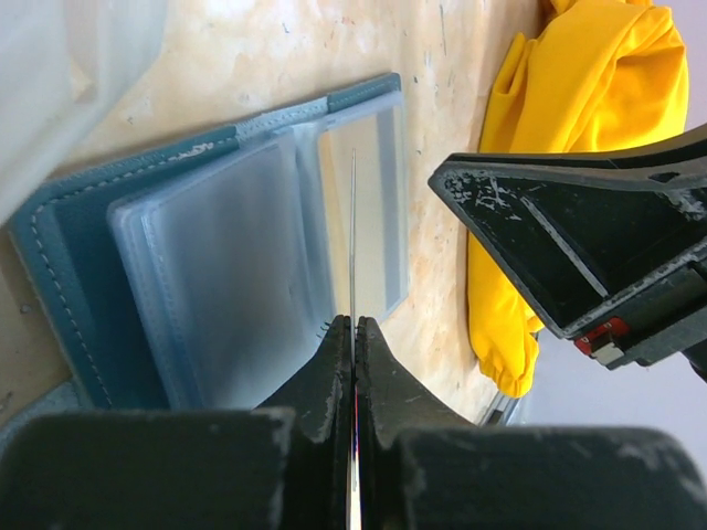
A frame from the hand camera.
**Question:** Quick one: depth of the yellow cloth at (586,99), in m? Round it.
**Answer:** approx. 0.29 metres

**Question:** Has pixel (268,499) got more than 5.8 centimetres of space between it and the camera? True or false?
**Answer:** false

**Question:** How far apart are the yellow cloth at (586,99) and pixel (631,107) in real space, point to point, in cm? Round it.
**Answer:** approx. 5 centimetres

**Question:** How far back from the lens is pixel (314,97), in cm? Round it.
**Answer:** approx. 16 centimetres

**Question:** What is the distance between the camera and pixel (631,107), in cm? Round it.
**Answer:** approx. 31 centimetres

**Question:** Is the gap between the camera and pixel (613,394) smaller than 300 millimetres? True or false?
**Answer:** false

